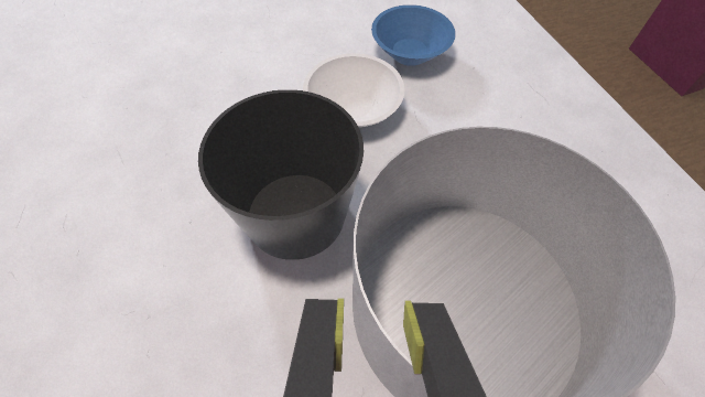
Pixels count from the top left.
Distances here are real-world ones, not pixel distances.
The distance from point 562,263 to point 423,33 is 26.3 cm.
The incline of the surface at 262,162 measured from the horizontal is 81°.
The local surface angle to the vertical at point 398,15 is 38°.
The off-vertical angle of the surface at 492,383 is 90°.
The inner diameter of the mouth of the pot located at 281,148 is 9.6 cm.
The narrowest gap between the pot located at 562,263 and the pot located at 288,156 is 1.3 cm.
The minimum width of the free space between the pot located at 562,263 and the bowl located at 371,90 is 8.0 cm.
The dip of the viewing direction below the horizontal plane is 58°.
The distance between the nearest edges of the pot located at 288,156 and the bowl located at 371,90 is 3.6 cm.
